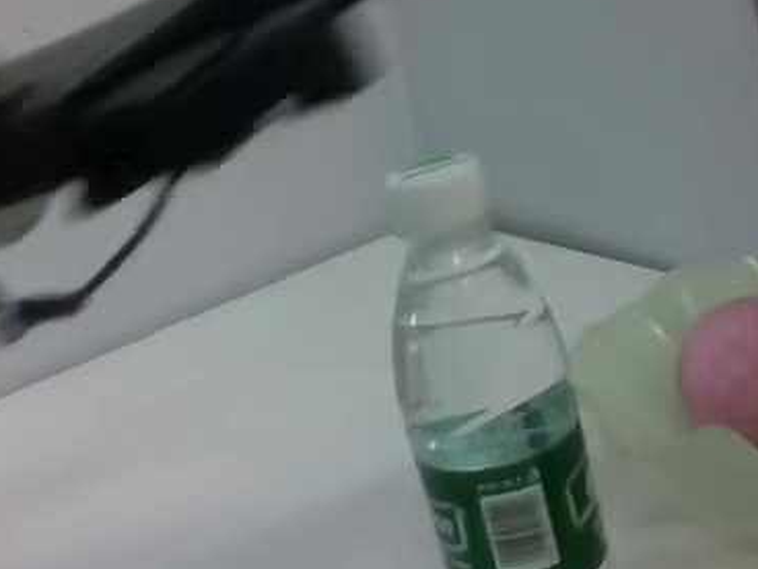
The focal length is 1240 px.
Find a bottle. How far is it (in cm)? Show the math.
Position in the image: (485, 392)
Edges: (409, 430), (572, 395)
Size in pixels = sqrt((572 - 409)**2 + (430 - 395)**2) = 167 px
Physical size ~ 5.6 cm
Distance = focal length * physical size / size in pixels = 1240 * 5.6 / 167 = 41.6 cm
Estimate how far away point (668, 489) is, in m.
0.528
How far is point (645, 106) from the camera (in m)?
0.723
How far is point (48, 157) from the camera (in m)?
0.366
